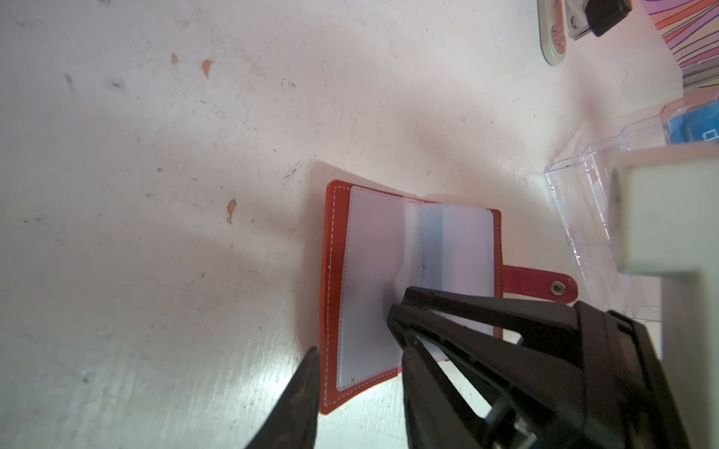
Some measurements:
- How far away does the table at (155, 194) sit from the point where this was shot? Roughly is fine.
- ~4 inches.
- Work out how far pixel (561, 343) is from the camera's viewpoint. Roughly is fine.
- ~4 inches.
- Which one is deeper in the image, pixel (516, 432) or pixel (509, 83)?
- Pixel (509, 83).
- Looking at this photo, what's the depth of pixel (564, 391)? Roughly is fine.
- ~3 inches.
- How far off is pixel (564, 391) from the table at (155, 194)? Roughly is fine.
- ~7 inches.
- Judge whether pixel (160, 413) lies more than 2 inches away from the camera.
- Yes.
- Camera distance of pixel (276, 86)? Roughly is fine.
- ~5 inches.
